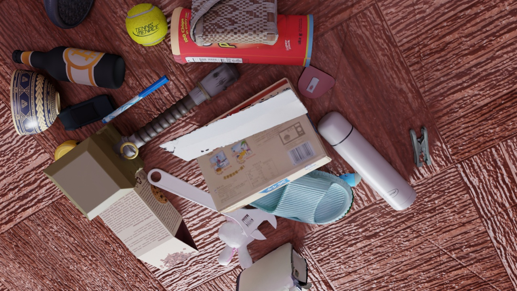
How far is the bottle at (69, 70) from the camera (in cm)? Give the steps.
Edges: (12, 55), (124, 73)
Real span parallel to the image plane ≈ 19.7 cm
Span in the image = √((124 - 12)² + (73 - 55)²) = 113 px
Focal length ≈ 370 px
Distance from the camera = focal length × real span / span in the image = 370 × 19.7 / 113 = 64.5 cm
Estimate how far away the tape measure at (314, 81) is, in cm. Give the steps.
Edges: (303, 70), (333, 86)
Real span parallel to the image plane ≈ 5.9 cm
Span in the image = √((333 - 303)² + (86 - 70)²) = 34 px
Distance from the camera = focal length × real span / span in the image = 370 × 5.9 / 34 = 64.2 cm
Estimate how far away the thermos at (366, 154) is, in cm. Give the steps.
Edges: (323, 116), (410, 206)
Real span parallel to the image plane ≈ 22.6 cm
Span in the image = √((410 - 323)² + (206 - 116)²) = 125 px
Distance from the camera = focal length × real span / span in the image = 370 × 22.6 / 125 = 66.9 cm
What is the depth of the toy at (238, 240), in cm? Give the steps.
Edges: (227, 217), (227, 265)
Real span parallel to the image plane ≈ 9.7 cm
Span in the image = 265 - 217 = 48 px
Distance from the camera = focal length × real span / span in the image = 370 × 9.7 / 48 = 74.8 cm
